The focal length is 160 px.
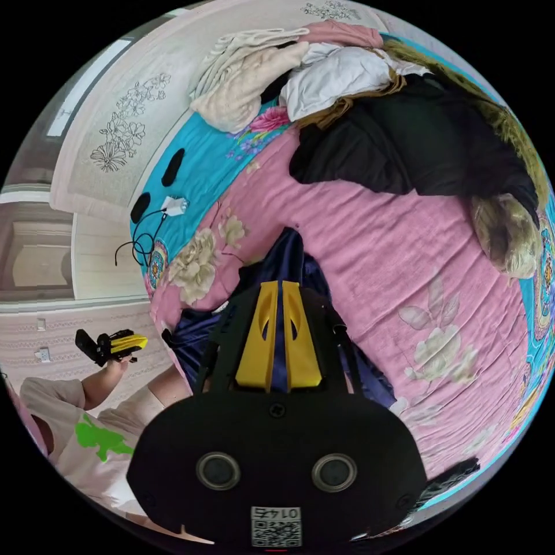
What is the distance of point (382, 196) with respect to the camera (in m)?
0.19

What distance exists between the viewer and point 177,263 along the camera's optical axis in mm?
390

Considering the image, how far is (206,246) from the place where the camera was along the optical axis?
34.9cm

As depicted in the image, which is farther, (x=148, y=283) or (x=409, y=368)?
(x=148, y=283)

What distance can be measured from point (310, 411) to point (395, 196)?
0.27m

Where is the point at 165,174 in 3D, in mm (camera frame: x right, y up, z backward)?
(-400, 396, -433)

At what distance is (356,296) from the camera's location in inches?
8.40

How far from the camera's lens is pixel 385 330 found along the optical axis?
0.19 meters

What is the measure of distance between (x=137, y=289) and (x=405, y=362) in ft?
6.00

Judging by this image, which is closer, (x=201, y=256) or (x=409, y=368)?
(x=409, y=368)

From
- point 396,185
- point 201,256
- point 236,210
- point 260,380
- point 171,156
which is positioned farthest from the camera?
point 171,156

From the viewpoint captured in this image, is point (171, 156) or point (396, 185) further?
point (171, 156)

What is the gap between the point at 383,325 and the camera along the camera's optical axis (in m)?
0.20

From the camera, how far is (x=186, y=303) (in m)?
0.36

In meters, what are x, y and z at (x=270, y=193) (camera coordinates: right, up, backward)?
(-0.009, 0.163, -0.271)

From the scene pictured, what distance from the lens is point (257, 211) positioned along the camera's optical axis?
283mm

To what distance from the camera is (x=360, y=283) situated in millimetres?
210

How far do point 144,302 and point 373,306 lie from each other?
6.377 ft

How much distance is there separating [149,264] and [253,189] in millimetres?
471

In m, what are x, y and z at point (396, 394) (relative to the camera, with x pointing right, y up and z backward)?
(0.198, -0.181, -0.181)

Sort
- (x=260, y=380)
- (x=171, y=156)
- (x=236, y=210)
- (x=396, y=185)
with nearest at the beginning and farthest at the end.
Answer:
(x=260, y=380) → (x=396, y=185) → (x=236, y=210) → (x=171, y=156)

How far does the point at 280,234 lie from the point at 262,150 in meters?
0.21

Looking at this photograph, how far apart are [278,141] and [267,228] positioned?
20.5 centimetres
